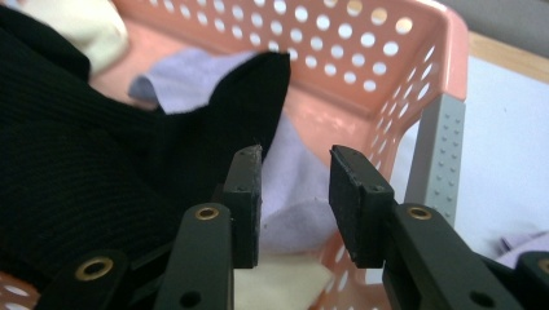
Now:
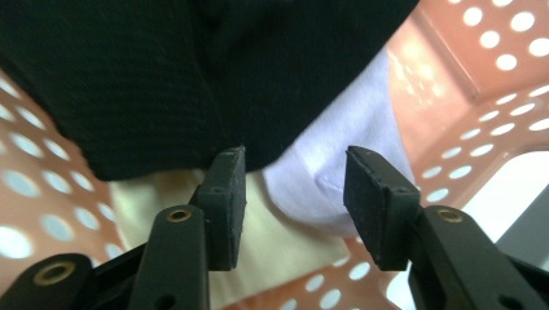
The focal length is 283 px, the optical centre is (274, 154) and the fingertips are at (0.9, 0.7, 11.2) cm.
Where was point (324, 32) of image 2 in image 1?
[232, 124]
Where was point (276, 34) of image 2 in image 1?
[198, 140]
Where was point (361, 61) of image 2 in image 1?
[269, 131]
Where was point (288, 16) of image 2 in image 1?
[202, 123]
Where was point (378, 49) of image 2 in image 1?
[278, 119]
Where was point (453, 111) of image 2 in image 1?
[360, 132]
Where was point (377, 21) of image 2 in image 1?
[267, 101]
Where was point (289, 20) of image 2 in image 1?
[203, 127]
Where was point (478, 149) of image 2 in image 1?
[381, 147]
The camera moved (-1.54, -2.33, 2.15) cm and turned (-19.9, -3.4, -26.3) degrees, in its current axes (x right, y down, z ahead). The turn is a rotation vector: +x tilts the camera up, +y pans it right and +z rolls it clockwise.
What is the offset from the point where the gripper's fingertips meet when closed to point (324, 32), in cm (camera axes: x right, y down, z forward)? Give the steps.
Match in image 1: (232, 124)
Lens distortion: small
Without the rotation = (232, 124) rotated by (19.9, 3.4, 26.3) degrees = (288, 6)
Parallax in x = 288 - 324 = -36 px
Pixels from centre = 288 - 274 = 14 px
Depth = (focal length · move right - pixels from centre · move ahead) / parallax = (283 · (-1.54) - 14 · 2.15) / (-36) = (-435.82 - 30.1) / (-36) = -465.92 / (-36) = 12.9 cm
Right of the camera = (x - centre x) · depth / focal length = (324 - 274) · 12.9 / 283 = 2.3 cm
Down from the camera = (y - centre y) · depth / focal length = (32 - 154) · 12.9 / 283 = -5.6 cm
From the fingertips = (right, down, depth) - fingertips = (2.3, -5.6, 12.9) - (0.9, 0.7, 11.2) = (1.4, -6.3, 1.7) cm
Between the fingers? no
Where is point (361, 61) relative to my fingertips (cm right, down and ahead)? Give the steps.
Match in image 1: (269, 131)
Lens distortion: small
Without the rotation = (269, 131) rotated by (19.9, 3.4, 26.3) degrees = (321, 33)
Parallax in x = 321 - 361 = -40 px
Pixels from centre = 321 - 274 = 47 px
Depth = (focal length · move right - pixels from centre · move ahead) / parallax = (283 · (-1.54) - 47 · 2.15) / (-40) = (-435.82 - 101.05) / (-40) = -536.87 / (-40) = 13.4 cm
Right of the camera = (x - centre x) · depth / focal length = (361 - 274) · 13.4 / 283 = 4.1 cm
Down from the camera = (y - centre y) · depth / focal length = (61 - 154) · 13.4 / 283 = -4.4 cm
From the fingertips = (right, down, depth) - fingertips = (4.1, -4.4, 13.4) - (0.9, 0.7, 11.2) = (3.2, -5.1, 2.2) cm
Between the fingers? no
